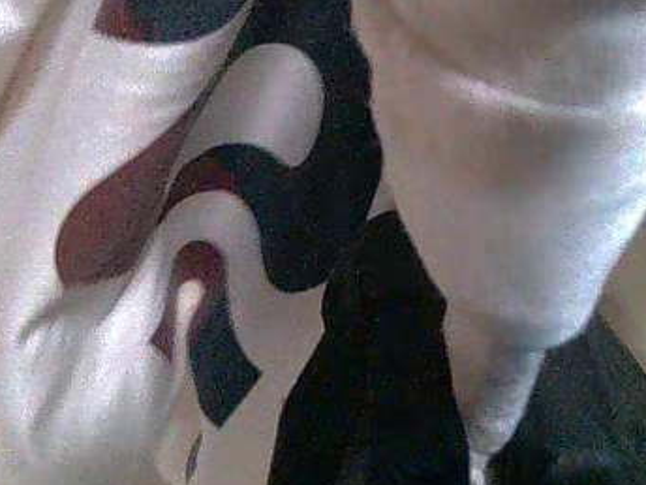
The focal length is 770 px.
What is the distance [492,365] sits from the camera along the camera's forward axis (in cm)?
6.3

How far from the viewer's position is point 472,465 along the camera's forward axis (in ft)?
0.210

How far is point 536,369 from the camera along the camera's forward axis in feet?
0.205

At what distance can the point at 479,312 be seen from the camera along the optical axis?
6.2 centimetres

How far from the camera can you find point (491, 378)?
6.3 cm
